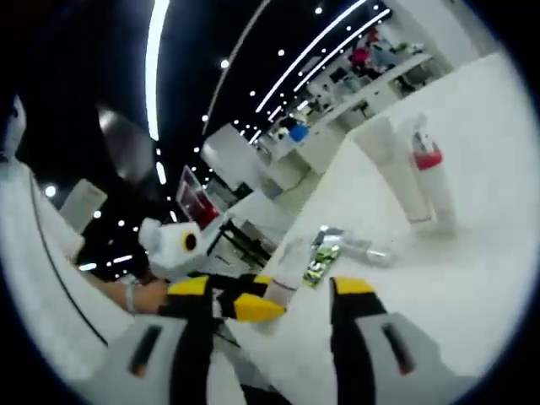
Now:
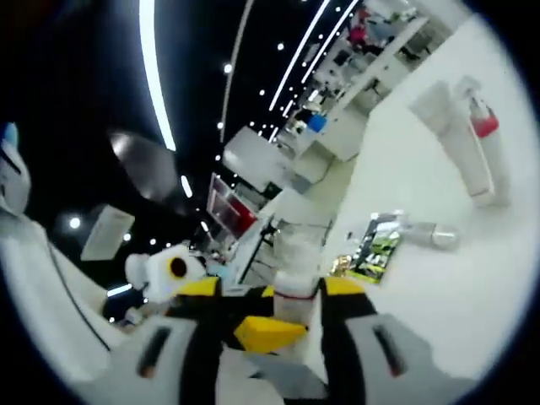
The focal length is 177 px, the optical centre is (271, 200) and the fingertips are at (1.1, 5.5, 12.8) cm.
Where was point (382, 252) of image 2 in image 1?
[323, 261]
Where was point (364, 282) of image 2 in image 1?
[303, 284]
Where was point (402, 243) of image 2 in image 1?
[341, 255]
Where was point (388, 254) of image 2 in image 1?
[328, 263]
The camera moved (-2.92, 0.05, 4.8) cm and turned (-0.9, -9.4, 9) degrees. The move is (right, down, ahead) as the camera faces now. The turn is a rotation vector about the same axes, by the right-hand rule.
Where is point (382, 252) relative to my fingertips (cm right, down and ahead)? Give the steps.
In image 1: (323, 261)
Lens distortion: too large to triangulate
Depth ≈ 28.0 cm
Right of the camera ≈ 21.5 cm
Down from the camera ≈ 10.0 cm
Offset = (right, down, depth) − fingertips = (21.5, 10.0, 28.0) − (1.1, 5.5, 12.8) = (20.4, 4.5, 15.2) cm
Between the fingers? no
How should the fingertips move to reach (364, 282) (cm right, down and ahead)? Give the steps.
In image 1: (303, 284)
Lens distortion: too large to triangulate
Depth ≈ 28.0 cm
Right of the camera ≈ 17.9 cm
Down from the camera ≈ 15.8 cm
Offset = (right, down, depth) − fingertips = (17.9, 15.8, 28.0) − (1.1, 5.5, 12.8) = (16.8, 10.3, 15.2) cm
Between the fingers? no
